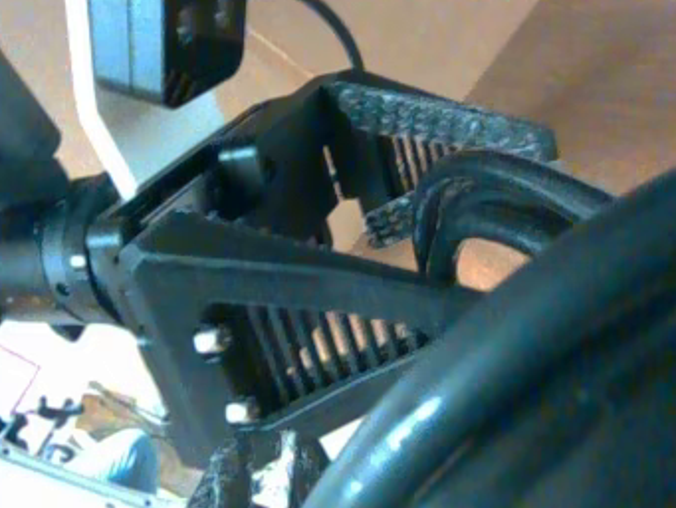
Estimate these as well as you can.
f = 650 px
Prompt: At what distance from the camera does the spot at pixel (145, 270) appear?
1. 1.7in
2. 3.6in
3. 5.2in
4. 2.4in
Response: 3

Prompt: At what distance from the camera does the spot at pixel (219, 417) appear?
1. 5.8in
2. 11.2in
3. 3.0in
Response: 1

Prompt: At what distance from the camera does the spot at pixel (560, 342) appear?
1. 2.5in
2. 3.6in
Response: 1

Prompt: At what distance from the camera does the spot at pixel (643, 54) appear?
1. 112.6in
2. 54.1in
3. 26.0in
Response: 3

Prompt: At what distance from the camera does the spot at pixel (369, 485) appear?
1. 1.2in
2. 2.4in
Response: 2

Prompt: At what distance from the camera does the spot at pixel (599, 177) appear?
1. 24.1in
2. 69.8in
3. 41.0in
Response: 1

